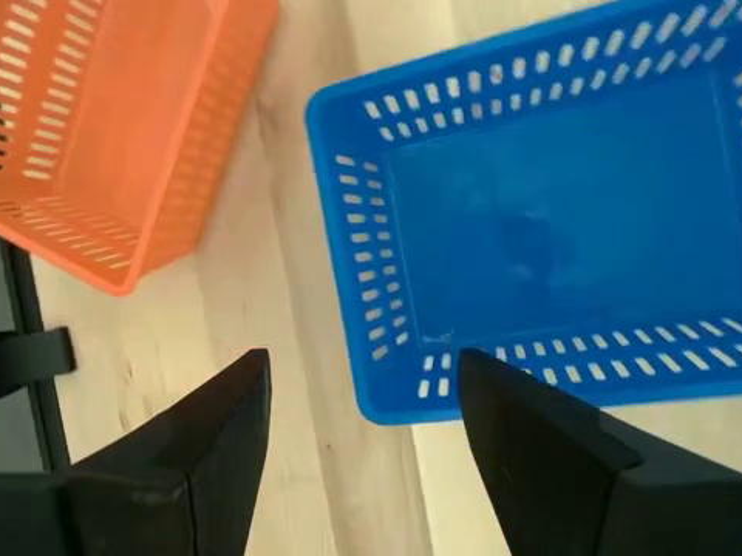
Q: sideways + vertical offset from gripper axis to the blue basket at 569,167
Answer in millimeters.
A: Right 86 millimeters; up 29 millimeters.
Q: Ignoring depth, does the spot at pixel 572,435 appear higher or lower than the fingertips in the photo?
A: Lower.
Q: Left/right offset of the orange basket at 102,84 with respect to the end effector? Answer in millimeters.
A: Left 124 millimeters.
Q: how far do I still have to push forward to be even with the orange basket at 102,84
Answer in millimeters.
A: ~180 millimeters.
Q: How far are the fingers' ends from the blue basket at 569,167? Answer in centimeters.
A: ~13.7 centimeters.
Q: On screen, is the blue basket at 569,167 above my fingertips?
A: Yes.
